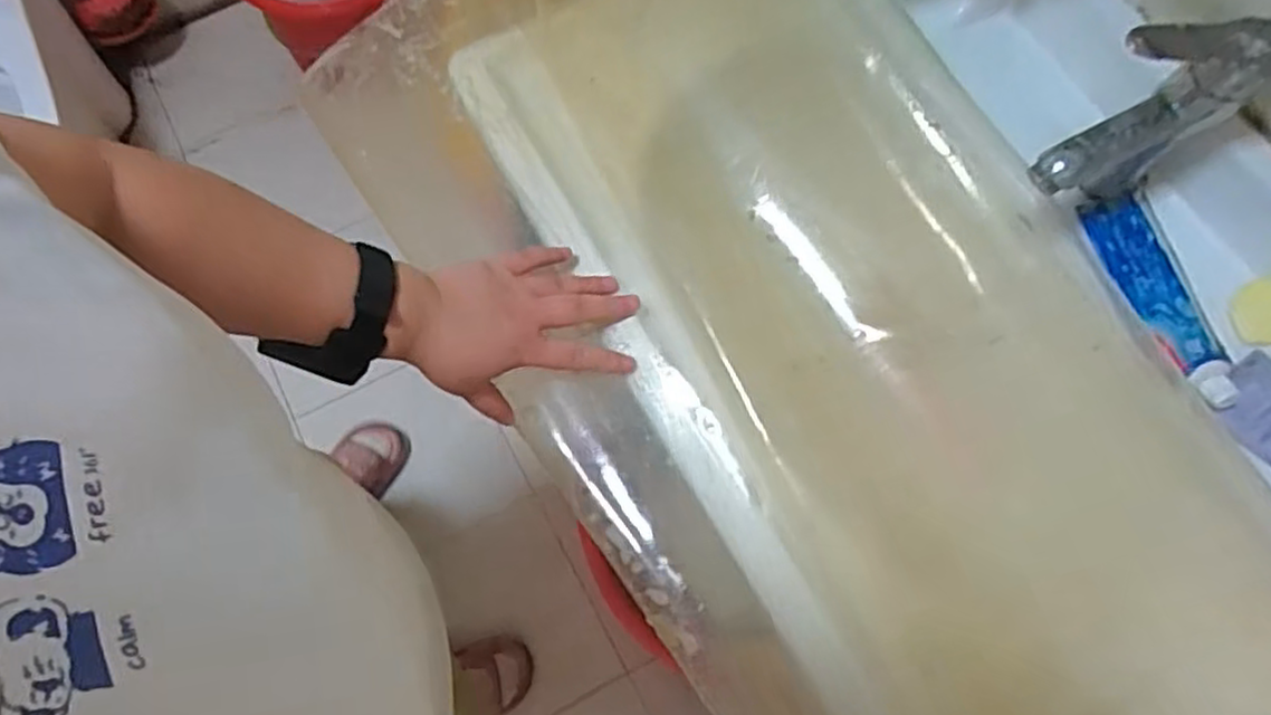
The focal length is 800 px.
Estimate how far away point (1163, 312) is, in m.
0.559
